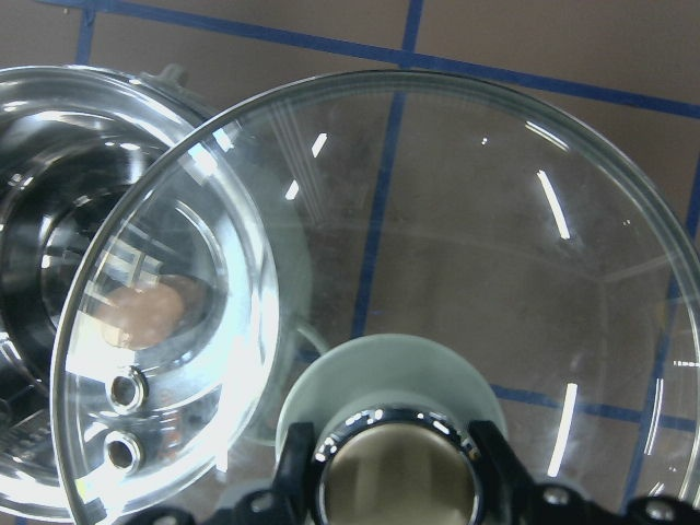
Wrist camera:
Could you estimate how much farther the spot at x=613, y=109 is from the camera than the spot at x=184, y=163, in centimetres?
18.5 cm more distance.
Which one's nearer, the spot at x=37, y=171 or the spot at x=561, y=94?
The spot at x=37, y=171, I think.
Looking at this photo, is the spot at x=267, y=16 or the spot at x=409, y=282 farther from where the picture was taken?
It would be the spot at x=267, y=16.
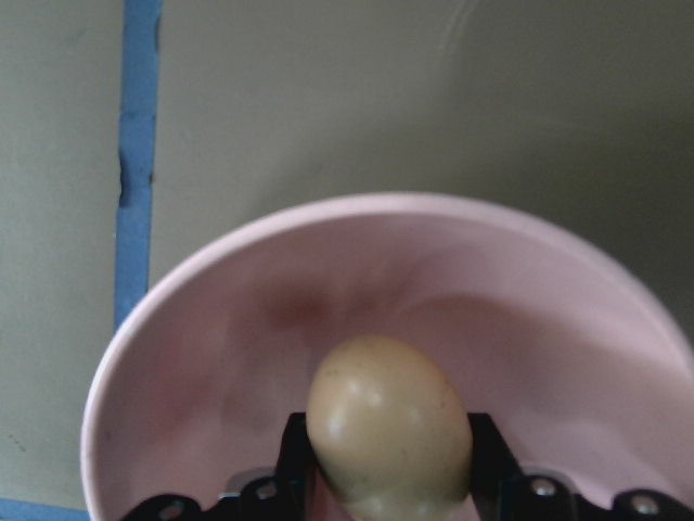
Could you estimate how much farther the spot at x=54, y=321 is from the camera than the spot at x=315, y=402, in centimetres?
2.3 cm more distance.
